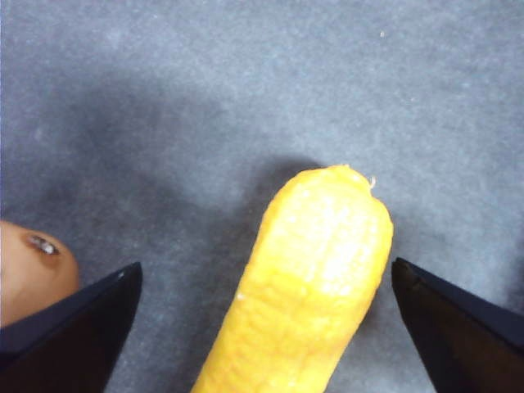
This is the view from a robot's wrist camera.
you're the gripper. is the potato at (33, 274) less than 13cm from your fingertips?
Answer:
Yes
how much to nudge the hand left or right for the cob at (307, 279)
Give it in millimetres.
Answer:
right 11
